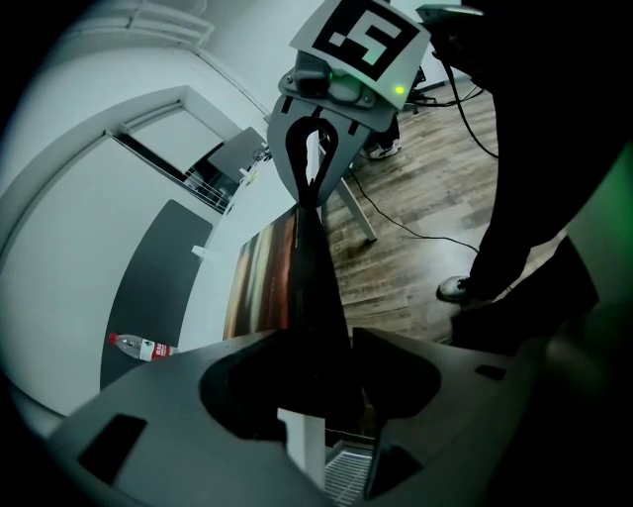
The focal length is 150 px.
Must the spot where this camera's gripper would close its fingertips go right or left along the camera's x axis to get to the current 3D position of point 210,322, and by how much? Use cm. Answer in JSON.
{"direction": "left", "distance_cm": 23.4}

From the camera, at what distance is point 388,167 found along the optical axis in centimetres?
129.0

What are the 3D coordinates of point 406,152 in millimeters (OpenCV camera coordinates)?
(893, -1045, 1226)

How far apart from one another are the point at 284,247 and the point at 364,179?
1552 mm

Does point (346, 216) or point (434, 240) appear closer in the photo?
point (434, 240)

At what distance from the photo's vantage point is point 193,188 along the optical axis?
81.2 cm

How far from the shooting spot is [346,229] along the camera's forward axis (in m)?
1.318

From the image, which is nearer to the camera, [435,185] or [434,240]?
[434,240]

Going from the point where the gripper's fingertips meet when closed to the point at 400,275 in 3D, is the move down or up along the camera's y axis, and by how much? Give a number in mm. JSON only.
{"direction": "down", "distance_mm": 88}

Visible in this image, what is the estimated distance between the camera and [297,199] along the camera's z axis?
159 mm

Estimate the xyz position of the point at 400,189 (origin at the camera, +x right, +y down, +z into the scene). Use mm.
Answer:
(676, -542, 1114)

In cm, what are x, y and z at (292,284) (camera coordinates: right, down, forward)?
(-2.5, 2.8, 13.2)

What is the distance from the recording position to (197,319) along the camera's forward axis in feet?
1.019

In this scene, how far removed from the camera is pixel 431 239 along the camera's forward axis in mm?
832

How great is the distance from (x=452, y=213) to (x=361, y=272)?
2.505 ft

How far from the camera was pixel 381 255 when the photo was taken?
1.017m

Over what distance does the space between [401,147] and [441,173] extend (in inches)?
24.77

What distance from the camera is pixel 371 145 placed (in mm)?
1566

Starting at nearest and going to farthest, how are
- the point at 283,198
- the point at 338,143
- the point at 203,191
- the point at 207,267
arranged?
the point at 338,143 < the point at 283,198 < the point at 207,267 < the point at 203,191

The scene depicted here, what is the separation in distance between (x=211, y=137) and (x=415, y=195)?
6.277 feet

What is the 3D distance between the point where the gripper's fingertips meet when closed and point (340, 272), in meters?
1.072

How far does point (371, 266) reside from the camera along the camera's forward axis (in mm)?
1033

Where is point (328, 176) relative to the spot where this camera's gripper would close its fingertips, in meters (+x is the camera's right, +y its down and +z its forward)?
(0.001, -0.132, 0.032)

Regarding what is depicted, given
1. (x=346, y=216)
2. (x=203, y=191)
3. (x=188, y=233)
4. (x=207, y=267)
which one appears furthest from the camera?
(x=346, y=216)

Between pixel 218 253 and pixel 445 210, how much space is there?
1285 millimetres

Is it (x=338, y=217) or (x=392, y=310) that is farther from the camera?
(x=338, y=217)

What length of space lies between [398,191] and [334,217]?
0.640 metres
